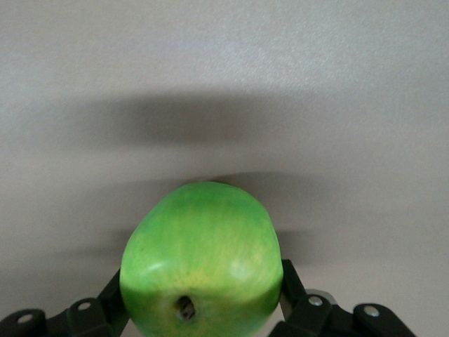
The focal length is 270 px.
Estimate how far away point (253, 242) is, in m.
0.116
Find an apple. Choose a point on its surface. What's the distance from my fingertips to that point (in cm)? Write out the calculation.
Where the fingertips would meet: at (208, 268), depth ≈ 16.4 cm
Apple: at (201, 269), depth ≈ 10.6 cm
Ahead = object depth − fingertip depth = 10.6 − 16.4 = -5.8 cm
Right of the fingertips ≈ 0.1 cm
Down from the fingertips ≈ -2.1 cm
Straight-line distance = √(ahead² + right² + down²) = √((-5.8)² + 0.1² + (-2.1)²) = 6.2 cm
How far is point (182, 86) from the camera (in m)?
0.156
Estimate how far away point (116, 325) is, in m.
0.119
